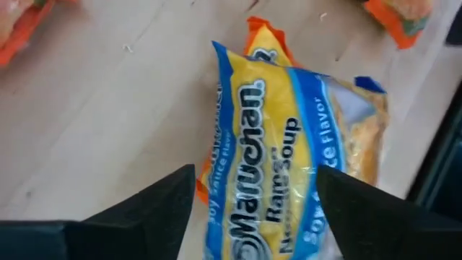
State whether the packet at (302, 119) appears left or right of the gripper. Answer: Right
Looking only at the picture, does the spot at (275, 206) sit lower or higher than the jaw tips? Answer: Lower
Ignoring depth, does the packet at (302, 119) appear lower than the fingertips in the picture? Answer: No
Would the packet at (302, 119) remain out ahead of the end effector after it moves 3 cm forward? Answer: No
